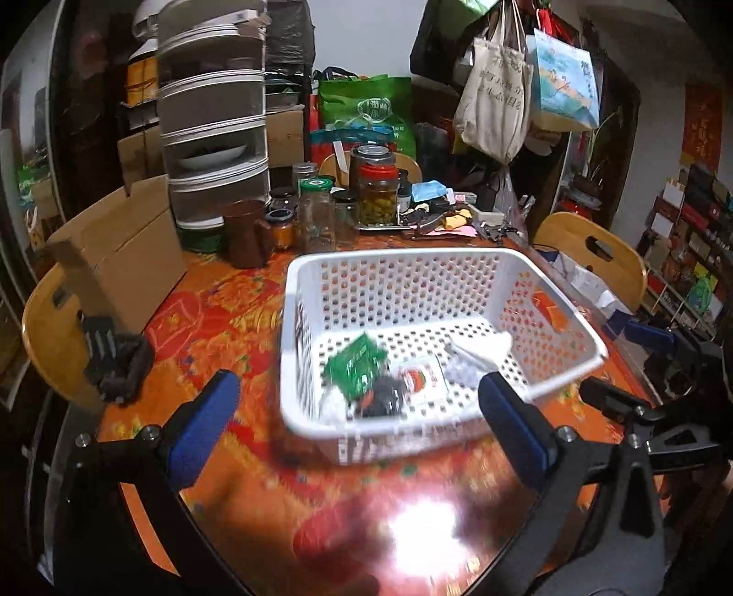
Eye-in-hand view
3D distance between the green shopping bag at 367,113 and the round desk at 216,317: 91.3 centimetres
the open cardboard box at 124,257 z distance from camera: 30.8 centimetres
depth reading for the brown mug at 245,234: 47.1 centimetres
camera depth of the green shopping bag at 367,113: 91.5 centimetres
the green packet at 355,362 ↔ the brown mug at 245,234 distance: 32.1 centimetres
